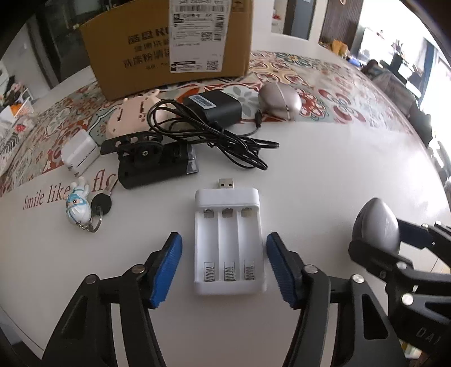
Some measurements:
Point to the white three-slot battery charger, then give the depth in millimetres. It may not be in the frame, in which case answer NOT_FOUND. (229, 240), 120 mm
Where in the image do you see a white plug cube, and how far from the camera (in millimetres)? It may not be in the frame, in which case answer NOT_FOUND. (79, 151), 134 mm
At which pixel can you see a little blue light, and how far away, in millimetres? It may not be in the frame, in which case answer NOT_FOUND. NOT_FOUND
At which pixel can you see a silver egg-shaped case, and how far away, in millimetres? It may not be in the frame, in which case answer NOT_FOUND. (280, 100), 166 mm
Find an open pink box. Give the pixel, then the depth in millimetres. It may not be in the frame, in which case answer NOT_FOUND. NOT_FOUND
